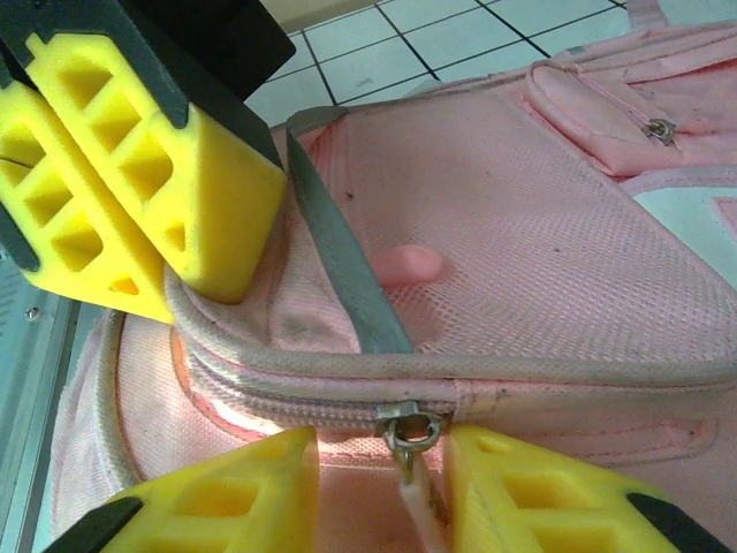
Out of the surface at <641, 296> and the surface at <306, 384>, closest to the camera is the surface at <306, 384>.
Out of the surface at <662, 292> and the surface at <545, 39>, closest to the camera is the surface at <662, 292>.
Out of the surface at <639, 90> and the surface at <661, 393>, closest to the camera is the surface at <661, 393>.
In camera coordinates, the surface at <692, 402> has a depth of 98 mm.
